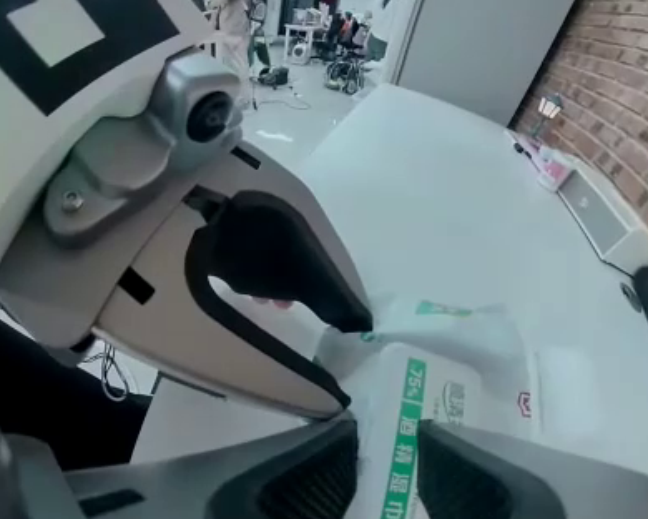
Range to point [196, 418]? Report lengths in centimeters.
12.2
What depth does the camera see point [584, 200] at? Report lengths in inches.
12.3
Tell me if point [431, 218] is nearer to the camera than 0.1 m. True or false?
false
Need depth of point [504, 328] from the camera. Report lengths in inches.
4.7
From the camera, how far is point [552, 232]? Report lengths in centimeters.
28.2
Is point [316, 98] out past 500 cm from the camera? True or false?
false
